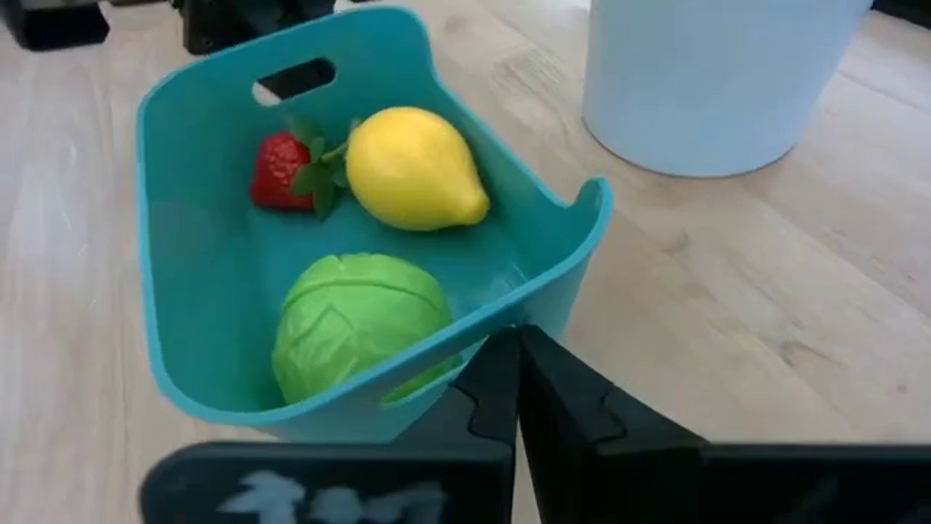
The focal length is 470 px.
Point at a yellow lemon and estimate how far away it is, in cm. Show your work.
Location: (412, 173)
Edge pixels: (346, 177), (473, 160)
Apparent span = √((473 - 346)² + (177 - 160)²) = 128 px
Physical span ≈ 4.6 cm
Distance = focal length · physical span / apparent span = 470 · 4.6 / 128 = 16.9 cm
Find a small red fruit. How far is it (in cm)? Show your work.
Location: (282, 157)
Edge pixels: (282, 133), (282, 208)
Apparent span = 208 - 133 = 75 px
Physical span ≈ 3.1 cm
Distance = focal length · physical span / apparent span = 470 · 3.1 / 75 = 19.4 cm
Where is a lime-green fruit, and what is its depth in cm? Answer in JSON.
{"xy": [367, 306], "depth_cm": 12.0}
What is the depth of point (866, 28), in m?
0.251
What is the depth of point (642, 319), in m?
0.158
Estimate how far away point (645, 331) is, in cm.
15.5
